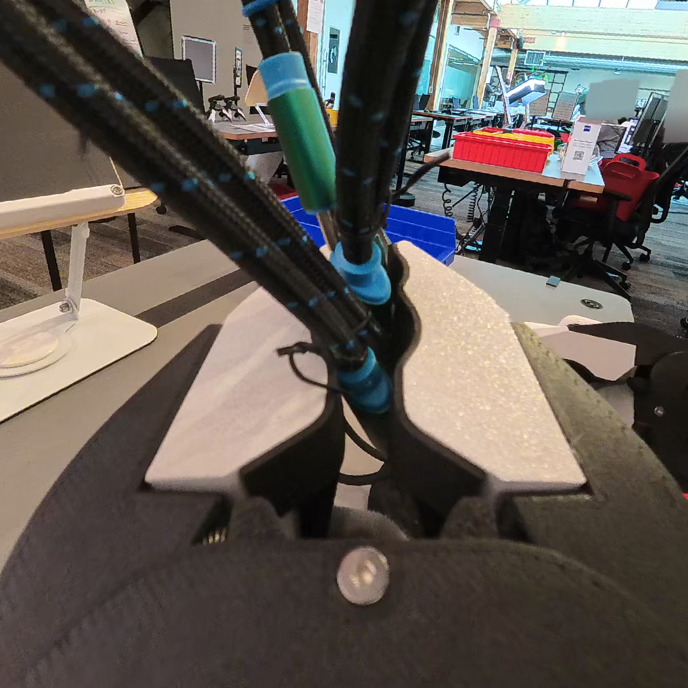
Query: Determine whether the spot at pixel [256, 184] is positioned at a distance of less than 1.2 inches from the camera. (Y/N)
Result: N
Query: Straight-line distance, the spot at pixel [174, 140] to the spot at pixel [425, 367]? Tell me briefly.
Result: 2.3 inches
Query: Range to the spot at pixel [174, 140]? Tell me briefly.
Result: Estimated at 2.1 inches.
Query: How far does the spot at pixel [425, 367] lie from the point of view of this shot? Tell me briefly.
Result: The camera is 3.3 inches from the spot at pixel [425, 367].
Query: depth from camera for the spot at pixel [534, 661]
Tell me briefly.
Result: I'd say 1.8 inches.
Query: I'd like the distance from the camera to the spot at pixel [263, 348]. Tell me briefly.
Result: Approximately 3.5 inches.
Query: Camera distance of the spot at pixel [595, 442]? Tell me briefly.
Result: Its depth is about 2.7 inches.
